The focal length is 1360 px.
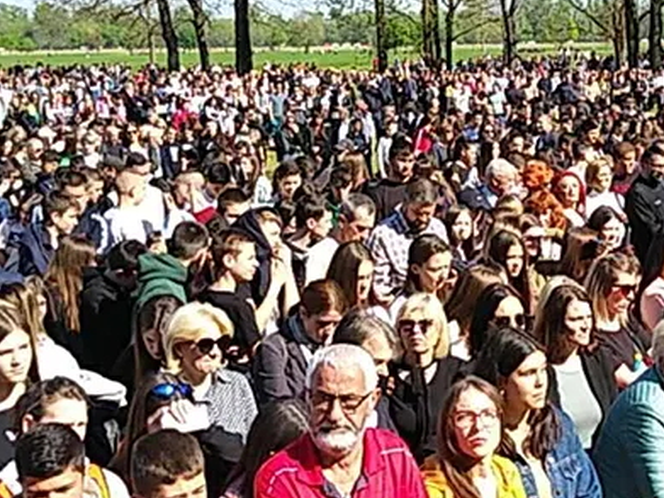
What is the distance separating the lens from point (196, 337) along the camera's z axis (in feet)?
17.1

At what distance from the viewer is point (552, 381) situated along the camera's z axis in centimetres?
541

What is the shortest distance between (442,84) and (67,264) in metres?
25.8

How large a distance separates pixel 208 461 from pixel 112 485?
0.80m

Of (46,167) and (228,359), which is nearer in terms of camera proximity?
(228,359)

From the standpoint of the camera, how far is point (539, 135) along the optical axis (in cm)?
1774

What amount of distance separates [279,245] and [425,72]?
30.4 m

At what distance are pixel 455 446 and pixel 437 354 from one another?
65.5 inches

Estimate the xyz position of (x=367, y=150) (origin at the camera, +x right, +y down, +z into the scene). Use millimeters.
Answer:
(604, -1660, 22970)

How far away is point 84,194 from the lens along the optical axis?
11.0m

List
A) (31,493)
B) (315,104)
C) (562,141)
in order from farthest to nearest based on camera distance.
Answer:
(315,104), (562,141), (31,493)

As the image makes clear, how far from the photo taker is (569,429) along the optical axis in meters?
4.63

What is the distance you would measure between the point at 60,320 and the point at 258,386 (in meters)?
2.38

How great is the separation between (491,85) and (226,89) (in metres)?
6.62

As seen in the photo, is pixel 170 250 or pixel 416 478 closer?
pixel 416 478

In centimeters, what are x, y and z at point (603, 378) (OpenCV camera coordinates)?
(115, 55, 567)

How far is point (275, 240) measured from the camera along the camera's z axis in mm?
8544

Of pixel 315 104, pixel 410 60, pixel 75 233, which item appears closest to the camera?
pixel 75 233

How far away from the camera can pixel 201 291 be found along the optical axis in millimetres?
7221

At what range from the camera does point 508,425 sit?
4447 millimetres

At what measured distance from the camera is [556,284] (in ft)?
18.3

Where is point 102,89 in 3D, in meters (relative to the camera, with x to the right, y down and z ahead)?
(-6.38, -4.50, 39.29)

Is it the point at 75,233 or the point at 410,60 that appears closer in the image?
the point at 75,233
